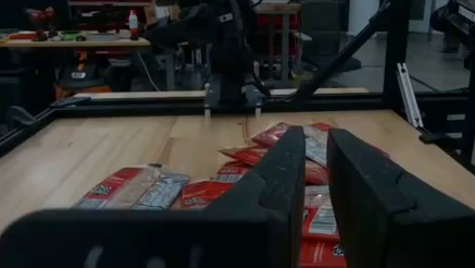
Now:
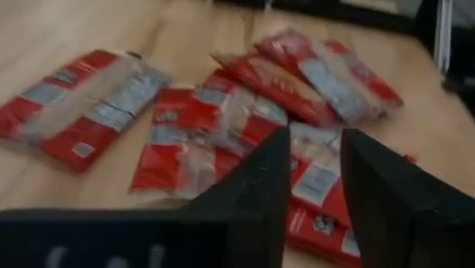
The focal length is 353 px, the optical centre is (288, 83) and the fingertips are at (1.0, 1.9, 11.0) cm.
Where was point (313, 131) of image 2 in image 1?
[317, 187]
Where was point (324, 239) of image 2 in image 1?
[342, 261]
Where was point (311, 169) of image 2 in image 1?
[319, 211]
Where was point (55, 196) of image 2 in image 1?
out of view
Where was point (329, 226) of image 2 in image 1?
[343, 248]
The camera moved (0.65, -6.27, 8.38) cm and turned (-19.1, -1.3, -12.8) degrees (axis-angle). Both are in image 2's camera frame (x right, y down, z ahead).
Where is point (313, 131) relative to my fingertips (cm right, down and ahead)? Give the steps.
In image 1: (317, 187)
Lens distortion: small
With the camera's turn undone = (317, 187) rotated by (19.1, 1.3, 12.8) degrees = (314, 72)
Shift in y = 72 − 131 = -59 px
Pixels from centre = 72 − 83 = -11 px
Depth = (focal length × move down − pixels from centre × move ahead) / shift = (353 × (-6.27) − (-11) × 8.38) / (-59) = (-2213.31 − (-92.18)) / (-59) = -2121.13 / (-59) = 36.0 cm
Right of the camera = (x − centre x) × depth / focal length = (313 − 288) × 36.0 / 353 = 2.5 cm
Down from the camera = (y − centre y) × depth / focal length = (131 − 83) × 36.0 / 353 = 4.9 cm
Offset = (right, down, depth) − fingertips = (2.5, 4.9, 36.0) − (1.0, 1.9, 11.0) = (1.5, 3.0, 25.0) cm
Between the fingers? no
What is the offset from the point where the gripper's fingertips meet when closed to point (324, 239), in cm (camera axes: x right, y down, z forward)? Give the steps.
In image 1: (342, 261)
Lens distortion: small
With the camera's turn undone = (342, 261) rotated by (19.1, 1.3, 12.8) degrees = (320, 139)
Shift in y = 139 − 239 = -100 px
Pixels from centre = 139 − 83 = 56 px
Depth = (focal length × move down − pixels from centre × move ahead) / shift = (353 × (-6.27) − 56 × 8.38) / (-100) = (-2213.31 − 469.28) / (-100) = -2682.59 / (-100) = 26.8 cm
Right of the camera = (x − centre x) × depth / focal length = (324 − 288) × 26.8 / 353 = 2.7 cm
Down from the camera = (y − centre y) × depth / focal length = (239 − 83) × 26.8 / 353 = 11.8 cm
Offset = (right, down, depth) − fingertips = (2.7, 11.8, 26.8) − (1.0, 1.9, 11.0) = (1.7, 9.9, 15.8) cm
Between the fingers? no
